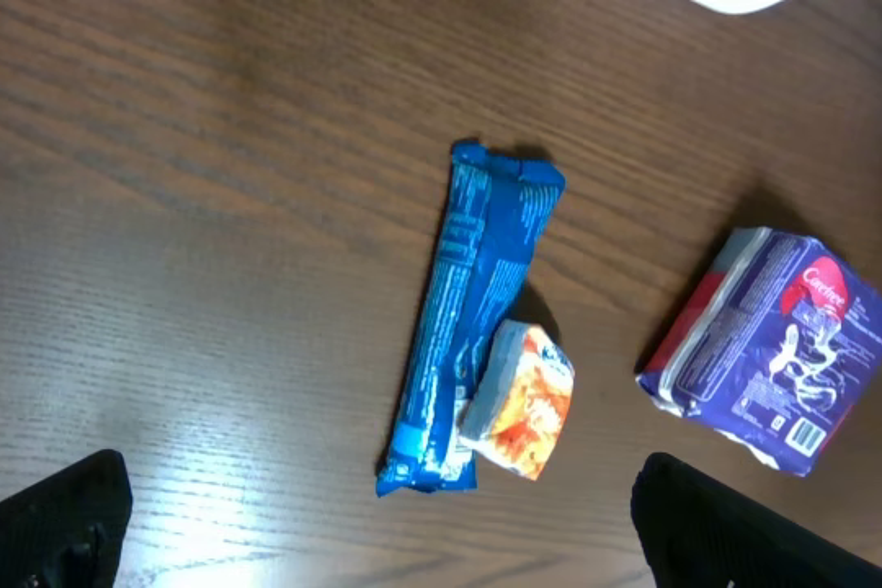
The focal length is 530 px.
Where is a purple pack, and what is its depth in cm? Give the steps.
Pixel: (768, 358)
Edges: (718, 431), (834, 257)
Size in pixels = √((834 - 718)² + (431 - 257)²) = 209 px
True size ≈ 12.5 cm
Distance from the camera = focal length × true size / size in pixels = 530 × 12.5 / 209 = 31.7 cm
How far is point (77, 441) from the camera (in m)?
0.26
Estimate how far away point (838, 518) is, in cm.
45.0
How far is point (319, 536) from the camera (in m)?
0.31
